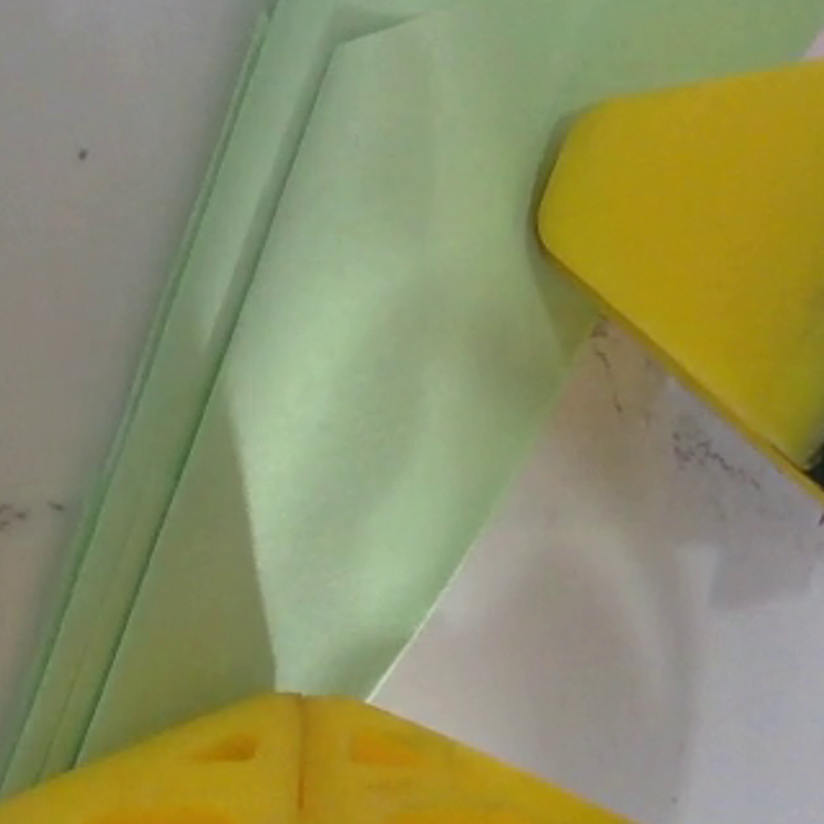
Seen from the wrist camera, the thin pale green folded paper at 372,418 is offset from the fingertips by 6 millimeters right.
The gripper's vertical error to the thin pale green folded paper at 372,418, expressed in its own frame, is 27 millimeters up.
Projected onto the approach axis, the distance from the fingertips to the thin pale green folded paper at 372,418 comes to 16 millimeters.
